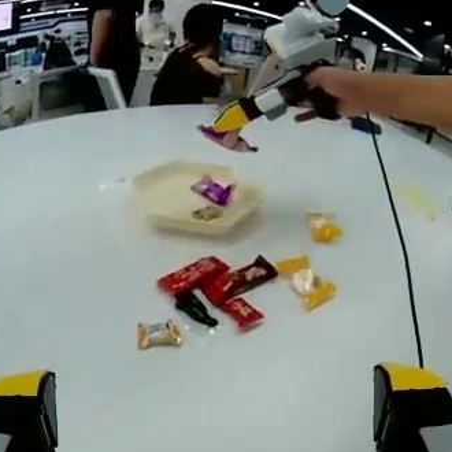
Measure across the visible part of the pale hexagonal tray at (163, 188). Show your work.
Physical span ~ 20.6 cm
Opposite edges: (135, 188), (259, 206)
Span in the image = sqrt((259 - 135)**2 + (206 - 188)**2) = 125 px
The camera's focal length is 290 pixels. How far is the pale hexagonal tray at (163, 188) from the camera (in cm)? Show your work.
Depth = focal length * physical span / span in the image = 290 * 20.6 / 125 = 47.8 cm
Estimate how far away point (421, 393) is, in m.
0.068
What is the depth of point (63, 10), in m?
4.051
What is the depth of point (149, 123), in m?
0.832
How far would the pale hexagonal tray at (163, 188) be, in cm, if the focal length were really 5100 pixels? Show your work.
Depth = focal length * physical span / span in the image = 5100 * 20.6 / 125 = 840.5 cm
